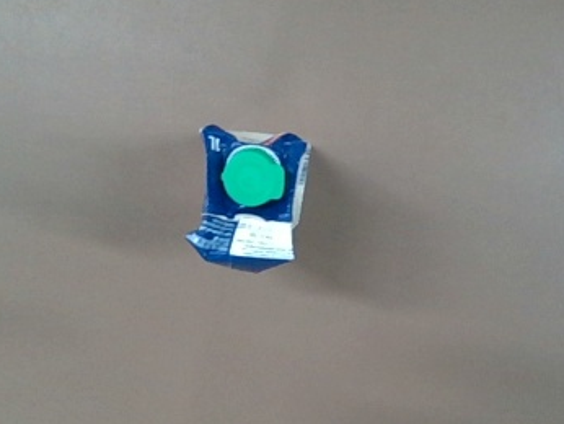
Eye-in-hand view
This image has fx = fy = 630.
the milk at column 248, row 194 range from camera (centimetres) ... 35
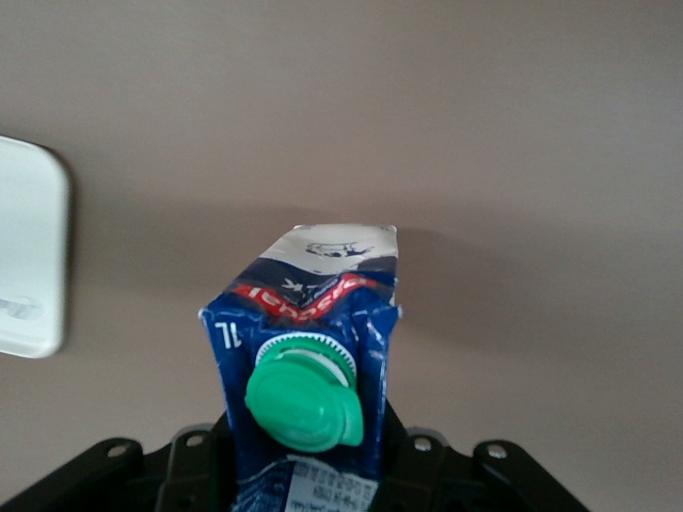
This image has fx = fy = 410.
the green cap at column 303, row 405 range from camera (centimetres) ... 11
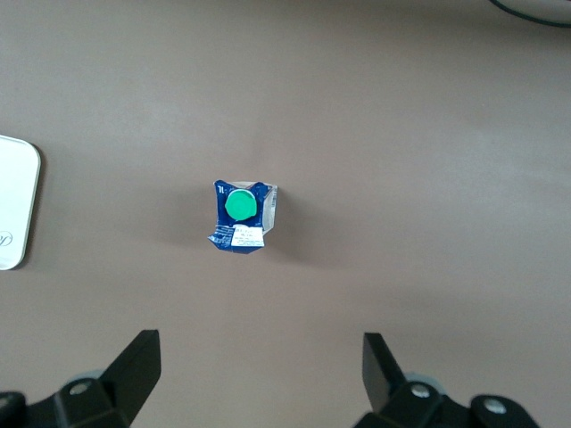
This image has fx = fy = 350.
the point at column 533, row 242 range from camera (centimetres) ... 57
